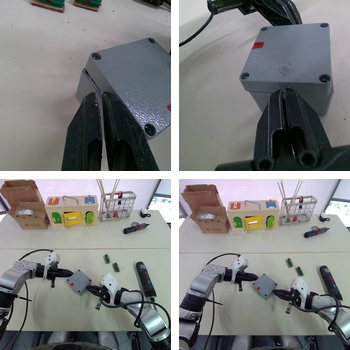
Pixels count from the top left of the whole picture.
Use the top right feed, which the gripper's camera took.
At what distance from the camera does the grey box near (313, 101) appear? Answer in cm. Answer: 10.8
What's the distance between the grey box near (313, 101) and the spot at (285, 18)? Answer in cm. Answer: 9.9
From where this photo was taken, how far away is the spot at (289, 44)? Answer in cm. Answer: 12.0
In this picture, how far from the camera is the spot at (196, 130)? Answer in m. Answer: 0.166
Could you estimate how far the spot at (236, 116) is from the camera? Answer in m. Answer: 0.164
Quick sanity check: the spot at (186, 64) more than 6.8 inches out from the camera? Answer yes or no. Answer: yes
